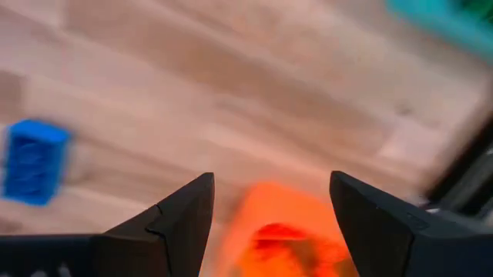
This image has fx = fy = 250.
Operator: Left or right: which way does the orange bin at column 283, row 242 travel to reach the block at column 38, row 139 in this shot?
Robot: left
Operator: Which direction on screen, down or up, brings the orange bin at column 283, row 242 to the block at column 38, row 139?
Robot: up
Operator: Does a forward translation of 0.18 m leave the gripper's fingertips short of the point level with the orange bin at column 283, row 242?
Robot: no
